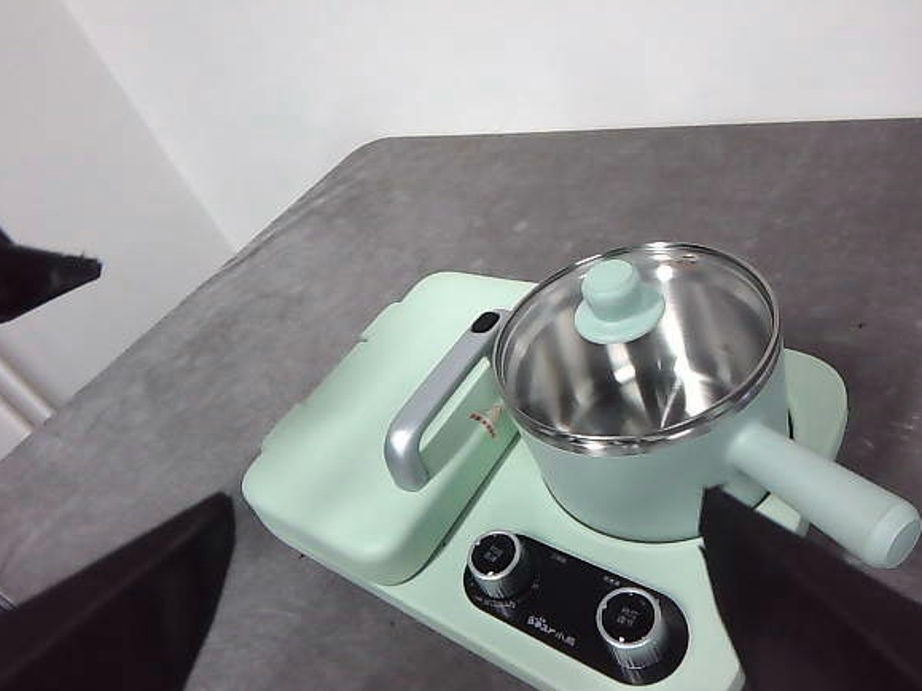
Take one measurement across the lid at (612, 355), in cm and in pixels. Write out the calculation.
Actual size ≈ 15.2 cm
Edges: (503, 392), (774, 302)
Size in the image = √((774 − 503)² + (392 − 302)²) = 286 px
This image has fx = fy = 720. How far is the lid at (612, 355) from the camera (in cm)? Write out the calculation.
Distance = focal length × actual size ÷ size in the image = 720 × 15.2 ÷ 286 = 38.3 cm
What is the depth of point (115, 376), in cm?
88.1
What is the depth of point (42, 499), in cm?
74.7
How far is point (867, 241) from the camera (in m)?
0.58
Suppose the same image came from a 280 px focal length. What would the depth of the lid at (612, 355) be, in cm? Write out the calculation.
Distance = focal length × actual size ÷ size in the image = 280 × 15.2 ÷ 286 = 14.9 cm
